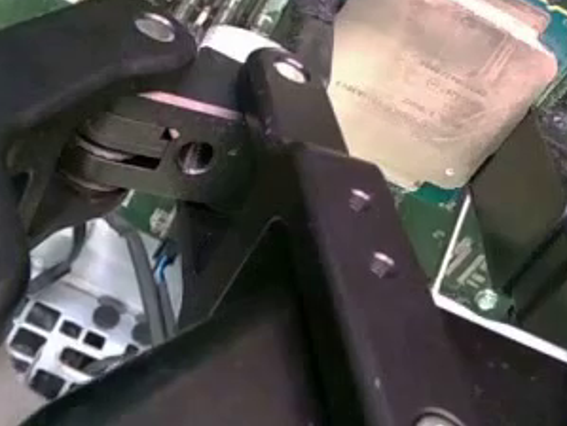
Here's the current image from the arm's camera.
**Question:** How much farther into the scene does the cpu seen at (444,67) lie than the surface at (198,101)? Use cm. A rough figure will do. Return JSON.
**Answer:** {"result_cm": 4}

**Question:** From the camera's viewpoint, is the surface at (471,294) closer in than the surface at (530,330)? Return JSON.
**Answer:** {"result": false}

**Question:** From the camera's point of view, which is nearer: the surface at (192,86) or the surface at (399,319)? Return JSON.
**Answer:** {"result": "surface at (399,319)"}

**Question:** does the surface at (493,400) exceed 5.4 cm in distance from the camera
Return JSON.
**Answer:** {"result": true}

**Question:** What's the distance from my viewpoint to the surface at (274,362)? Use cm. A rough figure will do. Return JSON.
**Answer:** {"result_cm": 7}

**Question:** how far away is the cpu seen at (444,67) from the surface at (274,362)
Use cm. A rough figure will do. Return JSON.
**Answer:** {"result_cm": 8}

